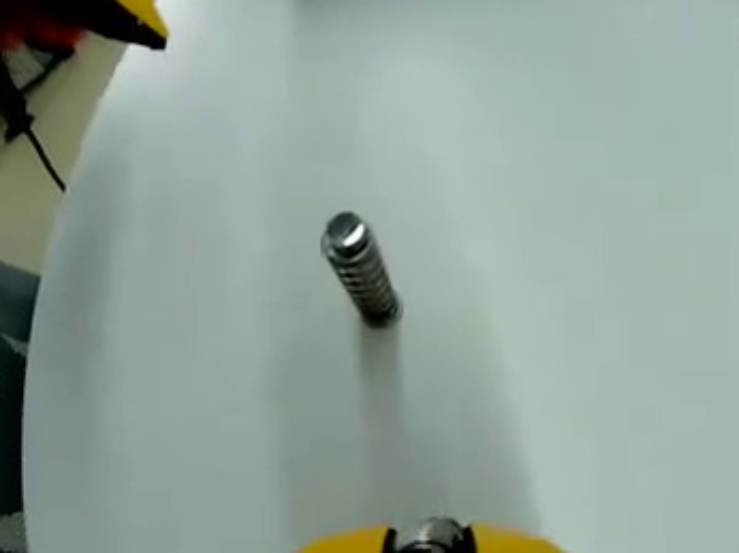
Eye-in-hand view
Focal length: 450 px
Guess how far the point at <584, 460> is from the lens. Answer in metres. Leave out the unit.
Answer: 0.133
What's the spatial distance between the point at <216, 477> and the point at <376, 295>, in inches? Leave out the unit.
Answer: 3.8
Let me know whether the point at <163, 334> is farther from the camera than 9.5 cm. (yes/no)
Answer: yes
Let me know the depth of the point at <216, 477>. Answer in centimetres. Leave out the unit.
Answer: 15.8
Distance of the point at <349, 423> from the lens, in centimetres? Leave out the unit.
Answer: 15.8
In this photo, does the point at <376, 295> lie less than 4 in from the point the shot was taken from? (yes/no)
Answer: no
